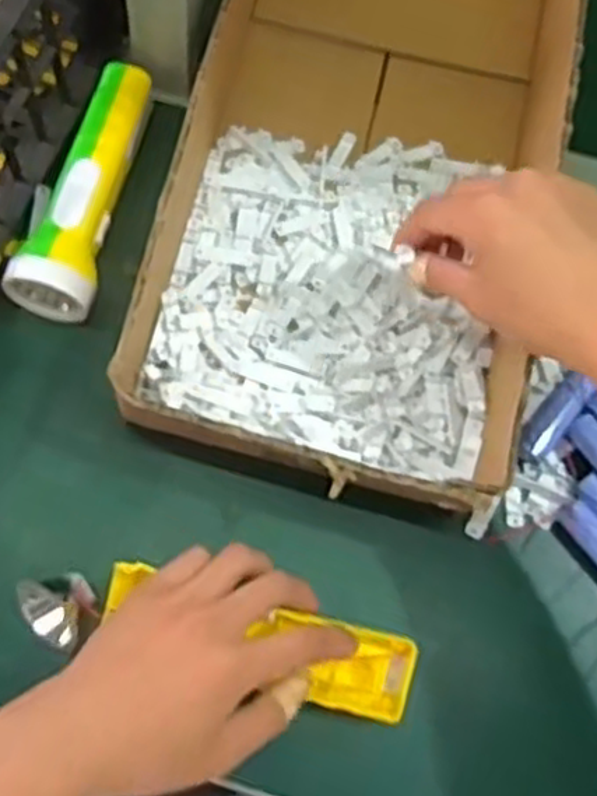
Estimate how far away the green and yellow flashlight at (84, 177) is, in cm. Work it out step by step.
Edges: (124, 63), (38, 317)
True size ~ 16.9 cm
Size in the image = sqrt((124 - 38)**2 + (317 - 63)**2) = 268 px
Focal length ~ 900 px
Depth = focal length * true size / size in the image = 900 * 16.9 / 268 = 56.8 cm
